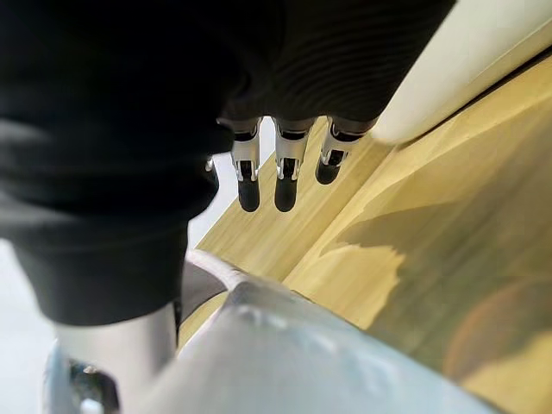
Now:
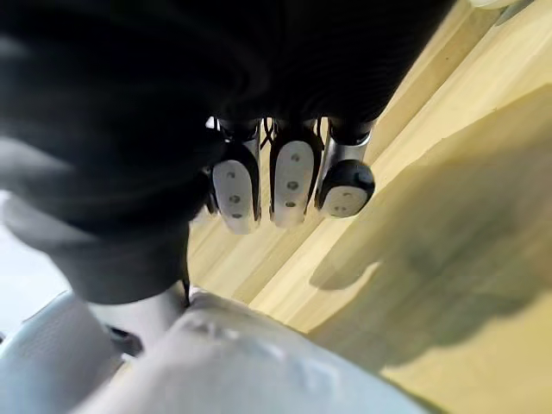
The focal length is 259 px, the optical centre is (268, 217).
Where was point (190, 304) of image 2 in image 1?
on the gripper
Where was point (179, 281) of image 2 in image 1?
on the gripper
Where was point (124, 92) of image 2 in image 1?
on the gripper
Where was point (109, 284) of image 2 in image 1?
on the gripper
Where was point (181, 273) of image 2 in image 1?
on the gripper
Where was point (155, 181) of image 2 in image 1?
on the gripper
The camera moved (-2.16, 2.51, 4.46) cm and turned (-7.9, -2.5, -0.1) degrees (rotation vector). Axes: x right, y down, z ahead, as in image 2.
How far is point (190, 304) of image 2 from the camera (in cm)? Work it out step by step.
Same point in image 1: it moves with the camera, so can't triangulate
Depth by eye ≈ 7.5 cm
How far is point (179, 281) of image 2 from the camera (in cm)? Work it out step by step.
Same point in image 1: it moves with the camera, so can't triangulate
Depth by eye ≈ 7.1 cm
